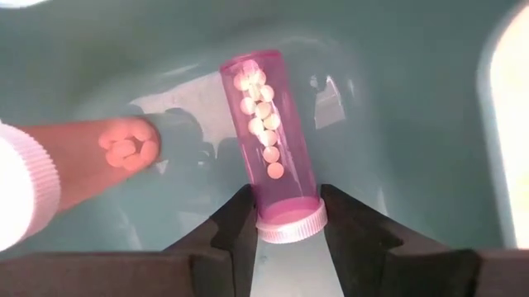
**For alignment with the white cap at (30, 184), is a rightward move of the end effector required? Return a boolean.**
false

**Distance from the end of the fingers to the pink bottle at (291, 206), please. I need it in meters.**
Approximately 0.016 meters.

